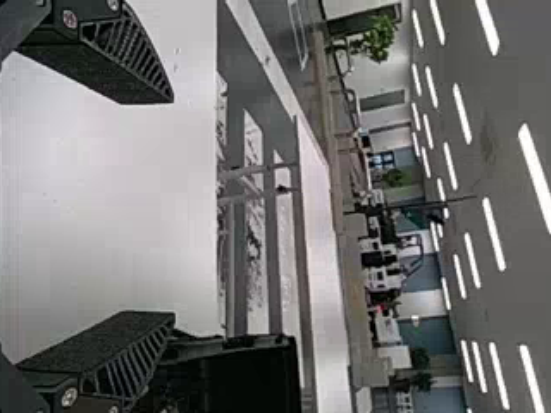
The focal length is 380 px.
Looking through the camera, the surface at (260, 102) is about 356 cm away.
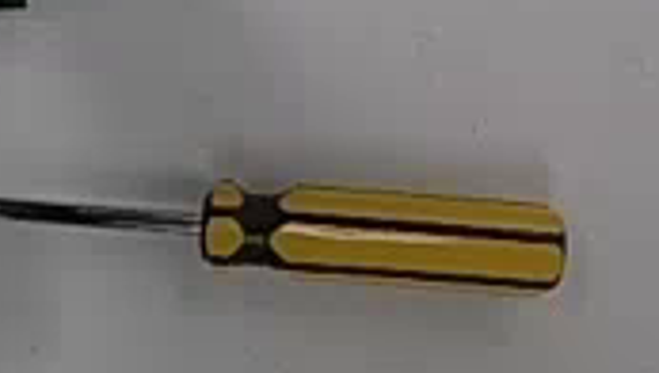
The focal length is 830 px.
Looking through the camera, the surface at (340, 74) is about 19 cm away.
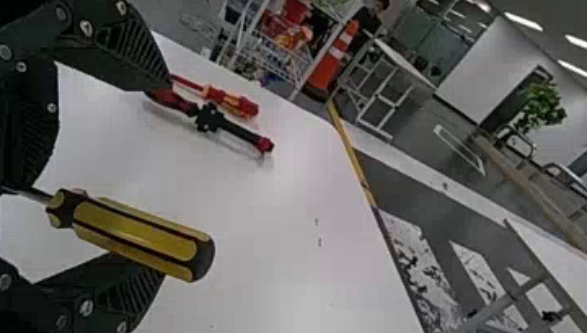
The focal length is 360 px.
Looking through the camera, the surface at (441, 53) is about 639 cm away.
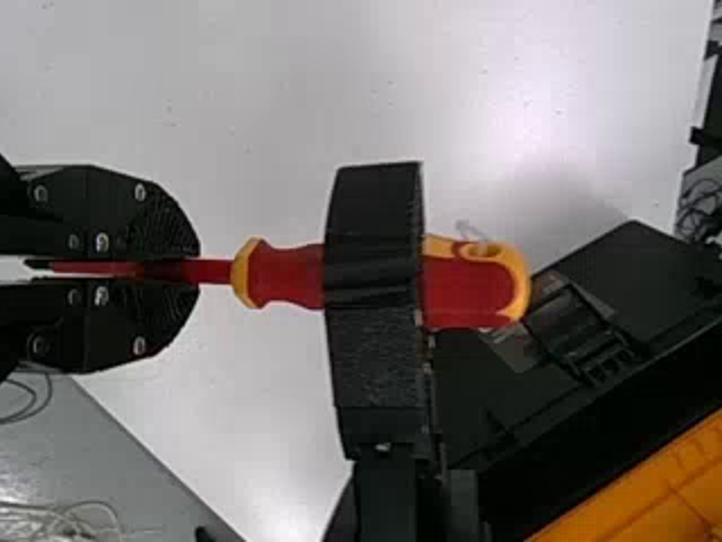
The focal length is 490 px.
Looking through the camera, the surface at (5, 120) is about 25 cm away.
